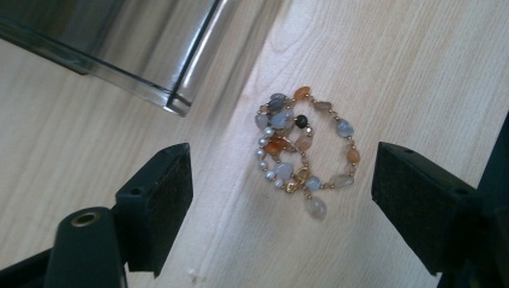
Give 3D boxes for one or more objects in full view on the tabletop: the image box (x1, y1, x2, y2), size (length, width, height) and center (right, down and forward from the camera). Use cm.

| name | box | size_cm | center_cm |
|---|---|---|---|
| beaded bracelet | [254, 86, 360, 220] | [6.6, 5.3, 1.6] | [2.7, 0.2, 14.2] |

